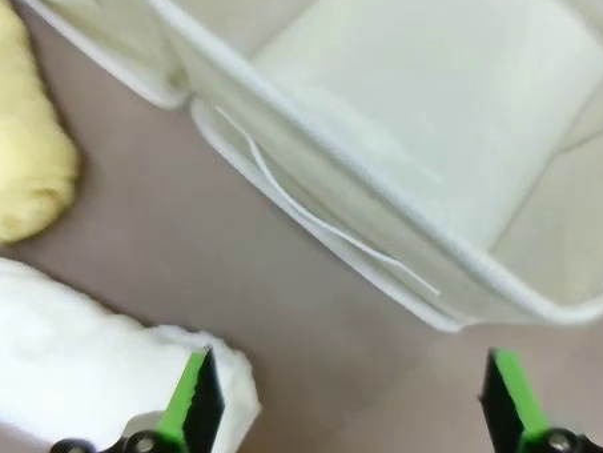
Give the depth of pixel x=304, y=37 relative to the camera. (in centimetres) About 30.5 cm from the camera.
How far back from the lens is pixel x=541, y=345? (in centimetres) Pixel x=541, y=345 sits about 28.3 cm away.
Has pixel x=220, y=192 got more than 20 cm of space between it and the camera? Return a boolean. true
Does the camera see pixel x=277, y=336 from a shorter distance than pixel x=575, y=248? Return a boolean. false
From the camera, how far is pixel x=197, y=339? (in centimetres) Its depth is about 26.3 cm.
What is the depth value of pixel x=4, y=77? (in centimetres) 23.1 cm or so.
